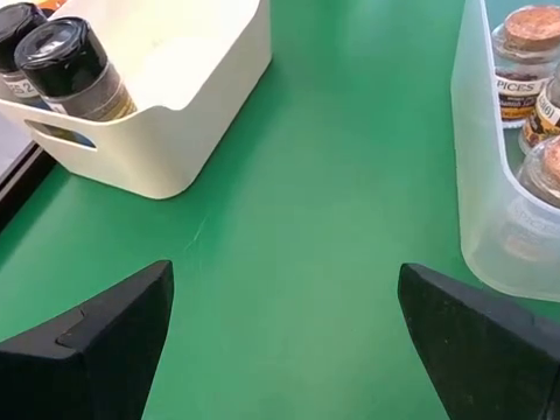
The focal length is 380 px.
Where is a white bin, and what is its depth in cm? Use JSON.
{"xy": [186, 46], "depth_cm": 36.2}
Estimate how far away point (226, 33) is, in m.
0.344
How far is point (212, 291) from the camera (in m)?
0.226
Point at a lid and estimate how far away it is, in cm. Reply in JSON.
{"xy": [61, 56], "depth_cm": 19.3}
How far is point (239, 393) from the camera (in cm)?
19.2
